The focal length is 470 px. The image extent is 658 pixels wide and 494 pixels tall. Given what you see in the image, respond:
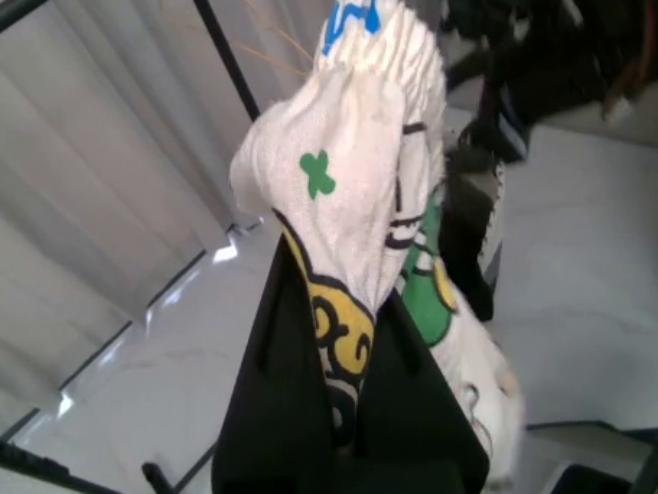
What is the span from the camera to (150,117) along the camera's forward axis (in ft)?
4.478

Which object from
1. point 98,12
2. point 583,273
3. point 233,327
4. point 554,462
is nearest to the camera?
point 554,462

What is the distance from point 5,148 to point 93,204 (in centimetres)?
30.9

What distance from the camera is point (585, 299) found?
128.9cm

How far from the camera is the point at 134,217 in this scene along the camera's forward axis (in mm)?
1538

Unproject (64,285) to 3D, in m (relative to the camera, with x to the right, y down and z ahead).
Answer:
(-0.858, 0.125, 1.427)

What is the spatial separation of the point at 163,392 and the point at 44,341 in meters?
0.446

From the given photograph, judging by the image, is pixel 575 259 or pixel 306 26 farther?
pixel 306 26

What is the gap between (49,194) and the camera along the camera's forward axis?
129.4cm

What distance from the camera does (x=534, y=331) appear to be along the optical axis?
4.172 feet

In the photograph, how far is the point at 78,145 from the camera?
1.297 meters

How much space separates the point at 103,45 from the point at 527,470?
1.368m

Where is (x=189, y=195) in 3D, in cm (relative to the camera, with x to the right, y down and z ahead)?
(-48.0, -17.6, 156.3)

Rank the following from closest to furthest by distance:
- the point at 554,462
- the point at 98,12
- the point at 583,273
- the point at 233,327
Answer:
1. the point at 554,462
2. the point at 98,12
3. the point at 583,273
4. the point at 233,327

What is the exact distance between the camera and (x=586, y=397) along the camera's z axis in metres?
1.147

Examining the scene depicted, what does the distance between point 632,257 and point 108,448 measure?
1.601 metres

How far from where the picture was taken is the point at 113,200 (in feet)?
4.774

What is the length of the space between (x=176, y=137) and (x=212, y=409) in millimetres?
853

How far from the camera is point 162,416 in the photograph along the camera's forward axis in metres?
1.397

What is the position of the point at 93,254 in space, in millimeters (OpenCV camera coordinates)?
(-782, 27, 1470)

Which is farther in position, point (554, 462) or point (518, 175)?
point (518, 175)

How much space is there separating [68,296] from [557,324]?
1.457 meters

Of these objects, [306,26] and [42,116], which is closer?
[42,116]
